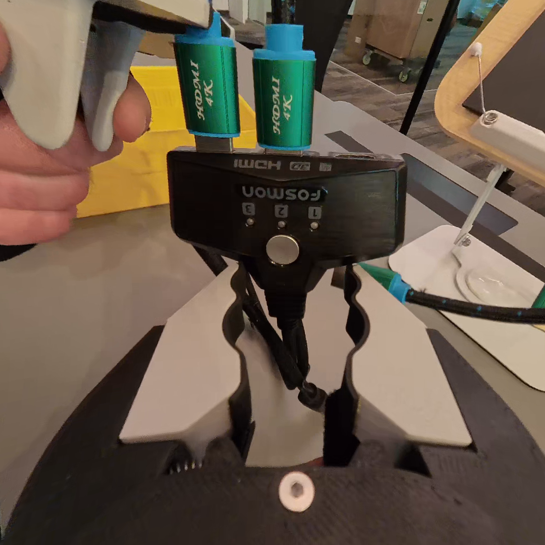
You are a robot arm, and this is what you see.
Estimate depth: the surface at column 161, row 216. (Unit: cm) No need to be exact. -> 41 cm
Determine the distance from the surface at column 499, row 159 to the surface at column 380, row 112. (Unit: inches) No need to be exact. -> 111 in
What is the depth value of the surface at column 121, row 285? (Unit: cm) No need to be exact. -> 33 cm
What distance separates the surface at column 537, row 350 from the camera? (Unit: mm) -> 290 mm
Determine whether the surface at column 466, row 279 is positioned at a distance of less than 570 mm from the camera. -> yep
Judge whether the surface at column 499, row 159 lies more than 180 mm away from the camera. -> yep
